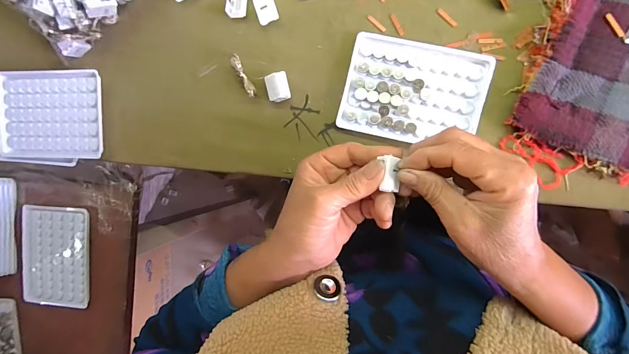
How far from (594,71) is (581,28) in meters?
0.039

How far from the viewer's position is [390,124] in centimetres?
30.9

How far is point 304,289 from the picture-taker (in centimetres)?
26.9

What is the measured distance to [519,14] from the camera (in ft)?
0.968

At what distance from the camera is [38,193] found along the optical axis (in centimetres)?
42.2

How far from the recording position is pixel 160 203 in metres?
1.155

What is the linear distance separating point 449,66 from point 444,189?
0.140 metres

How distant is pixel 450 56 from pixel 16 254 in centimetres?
57.8

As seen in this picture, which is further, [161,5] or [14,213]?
[14,213]

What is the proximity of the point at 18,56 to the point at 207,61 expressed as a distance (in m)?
0.325

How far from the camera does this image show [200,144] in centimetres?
34.5

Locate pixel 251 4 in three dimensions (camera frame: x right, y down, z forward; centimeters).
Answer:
(-6.3, -17.3, 32.4)

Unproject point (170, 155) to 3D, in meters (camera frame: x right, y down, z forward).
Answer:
(-0.156, -0.023, 0.348)

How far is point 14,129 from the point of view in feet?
1.176

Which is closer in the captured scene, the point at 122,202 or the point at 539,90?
the point at 539,90

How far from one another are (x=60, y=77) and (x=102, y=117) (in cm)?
6.2

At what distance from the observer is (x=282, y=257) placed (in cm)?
26.4

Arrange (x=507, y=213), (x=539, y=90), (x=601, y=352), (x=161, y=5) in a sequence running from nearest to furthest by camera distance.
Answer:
(x=507, y=213) → (x=601, y=352) → (x=539, y=90) → (x=161, y=5)

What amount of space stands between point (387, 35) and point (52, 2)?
0.314 m

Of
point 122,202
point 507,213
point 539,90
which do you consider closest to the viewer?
point 507,213

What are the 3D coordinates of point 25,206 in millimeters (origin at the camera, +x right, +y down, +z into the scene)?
(-371, 38, 412)

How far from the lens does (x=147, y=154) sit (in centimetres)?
34.9
